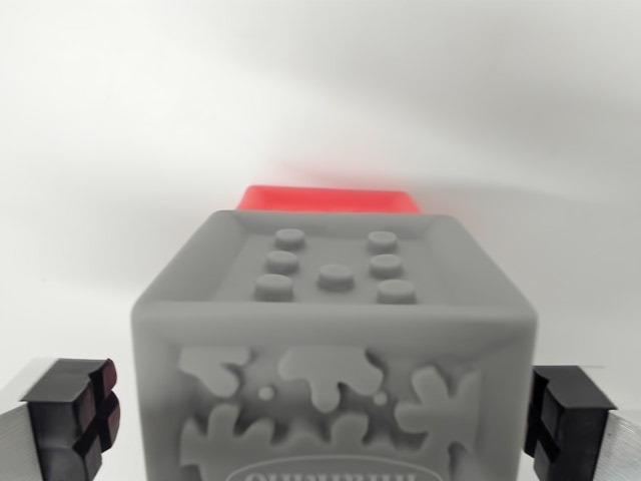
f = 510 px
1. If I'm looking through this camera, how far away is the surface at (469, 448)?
Approximately 3.0 in
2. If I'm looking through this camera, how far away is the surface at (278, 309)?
Approximately 2.8 in
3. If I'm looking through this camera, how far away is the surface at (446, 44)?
Approximately 6.3 in
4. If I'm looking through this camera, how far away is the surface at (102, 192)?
Approximately 6.8 in
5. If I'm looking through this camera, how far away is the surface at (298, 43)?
Approximately 6.3 in
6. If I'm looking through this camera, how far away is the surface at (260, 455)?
Approximately 3.0 in
